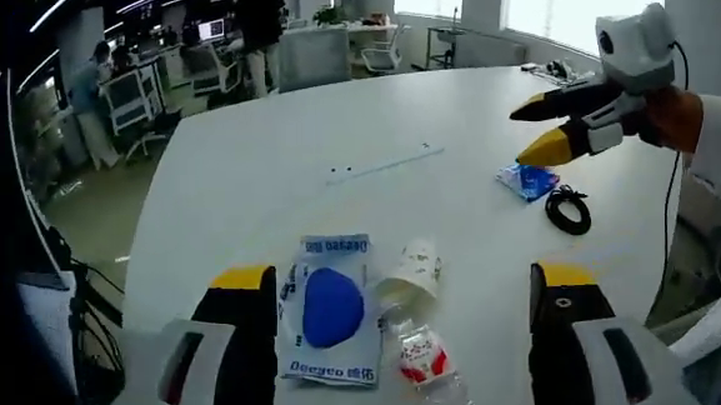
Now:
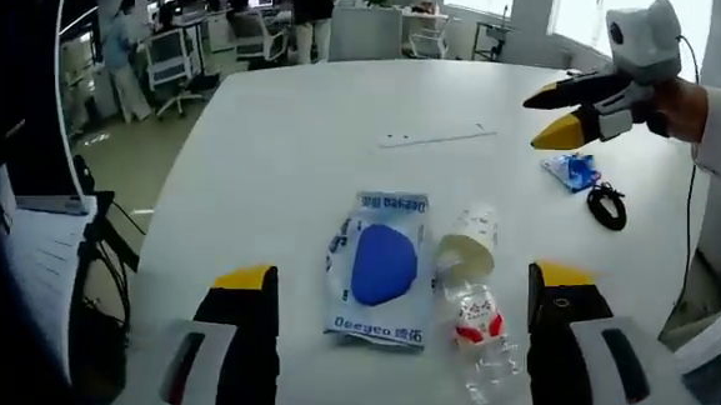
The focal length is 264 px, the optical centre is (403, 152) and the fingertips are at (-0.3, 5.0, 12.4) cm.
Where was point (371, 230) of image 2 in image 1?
[317, 274]
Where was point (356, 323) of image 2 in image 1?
[311, 366]
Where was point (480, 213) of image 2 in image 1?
[417, 250]
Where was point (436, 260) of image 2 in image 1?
[379, 301]
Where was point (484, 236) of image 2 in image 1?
[422, 275]
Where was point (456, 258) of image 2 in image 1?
[395, 300]
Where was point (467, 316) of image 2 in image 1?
[409, 358]
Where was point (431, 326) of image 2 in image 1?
[382, 364]
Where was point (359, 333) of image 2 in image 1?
[313, 376]
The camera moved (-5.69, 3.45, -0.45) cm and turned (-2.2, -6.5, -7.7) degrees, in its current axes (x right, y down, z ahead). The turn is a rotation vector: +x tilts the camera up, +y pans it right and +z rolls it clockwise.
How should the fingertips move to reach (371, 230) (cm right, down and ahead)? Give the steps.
Match in image 1: (317, 274)
Lens distortion: too large to triangulate
Depth by eye ≈ 32.9 cm
Right of the camera ≈ -4.1 cm
Down from the camera ≈ 10.1 cm
From the fingertips = (right, down, depth) - fingertips = (-4.1, 10.1, 32.9) - (-0.3, 5.0, 12.4) = (-3.8, 5.1, 20.5) cm
Between the fingers? no
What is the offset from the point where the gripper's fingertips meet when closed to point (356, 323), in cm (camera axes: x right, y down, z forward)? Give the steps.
Match in image 1: (311, 366)
Lens distortion: too large to triangulate
Depth by eye ≈ 22.5 cm
Right of the camera ≈ -4.8 cm
Down from the camera ≈ 17.4 cm
From the fingertips = (right, down, depth) - fingertips = (-4.8, 17.4, 22.5) - (-0.3, 5.0, 12.4) = (-4.5, 12.4, 10.1) cm
Between the fingers? no
